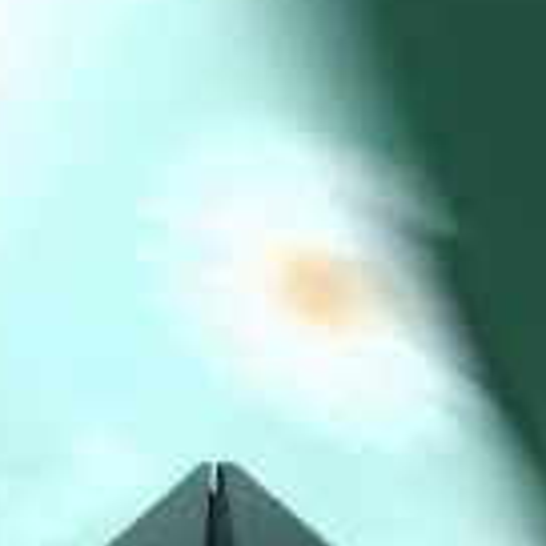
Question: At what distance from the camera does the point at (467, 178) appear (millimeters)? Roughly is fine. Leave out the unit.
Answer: 377

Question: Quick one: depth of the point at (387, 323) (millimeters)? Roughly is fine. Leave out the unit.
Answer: 408

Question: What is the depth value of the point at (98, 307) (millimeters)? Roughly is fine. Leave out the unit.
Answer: 428

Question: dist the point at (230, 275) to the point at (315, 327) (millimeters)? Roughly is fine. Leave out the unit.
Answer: 45

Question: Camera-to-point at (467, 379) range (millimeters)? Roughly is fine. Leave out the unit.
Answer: 409

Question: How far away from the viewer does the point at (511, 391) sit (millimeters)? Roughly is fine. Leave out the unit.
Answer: 405

